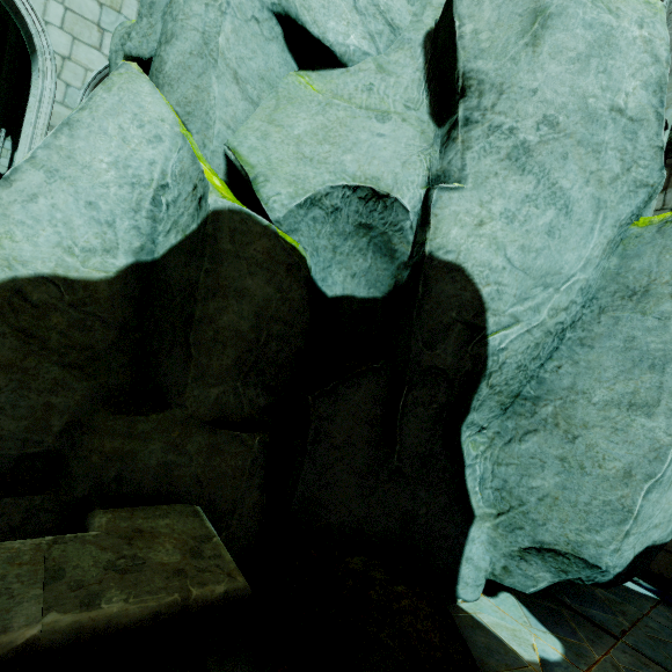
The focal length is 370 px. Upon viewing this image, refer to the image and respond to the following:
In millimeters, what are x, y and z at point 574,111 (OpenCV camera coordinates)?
(1933, -1819, 3134)

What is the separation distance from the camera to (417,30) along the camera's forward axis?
12.4 ft

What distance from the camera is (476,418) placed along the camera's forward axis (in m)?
3.55

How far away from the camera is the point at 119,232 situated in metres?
2.88

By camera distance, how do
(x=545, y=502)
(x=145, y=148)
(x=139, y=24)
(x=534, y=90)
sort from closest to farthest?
(x=145, y=148), (x=534, y=90), (x=545, y=502), (x=139, y=24)

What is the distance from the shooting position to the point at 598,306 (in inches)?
134

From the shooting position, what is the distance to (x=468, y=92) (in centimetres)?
324

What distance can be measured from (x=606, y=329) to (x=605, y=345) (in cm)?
15

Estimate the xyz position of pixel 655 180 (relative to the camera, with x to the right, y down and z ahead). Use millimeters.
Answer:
(2753, -1340, 3329)

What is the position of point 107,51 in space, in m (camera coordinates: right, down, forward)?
(-4.32, -5.34, 7.02)

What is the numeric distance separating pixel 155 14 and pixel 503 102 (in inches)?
132

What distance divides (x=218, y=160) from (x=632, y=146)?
3524 mm

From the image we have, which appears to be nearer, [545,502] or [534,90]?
[534,90]

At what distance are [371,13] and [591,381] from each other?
13.2 feet

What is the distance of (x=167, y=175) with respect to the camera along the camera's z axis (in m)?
3.02

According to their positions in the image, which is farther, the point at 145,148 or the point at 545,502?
the point at 545,502

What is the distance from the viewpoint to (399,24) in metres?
3.78

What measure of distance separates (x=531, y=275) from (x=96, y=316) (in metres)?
3.53

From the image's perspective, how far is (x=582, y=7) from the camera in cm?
311

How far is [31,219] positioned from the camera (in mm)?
2594

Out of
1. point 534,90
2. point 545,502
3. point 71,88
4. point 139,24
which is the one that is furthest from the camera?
point 71,88

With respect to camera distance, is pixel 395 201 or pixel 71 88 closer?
pixel 395 201

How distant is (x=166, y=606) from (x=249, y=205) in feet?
9.77
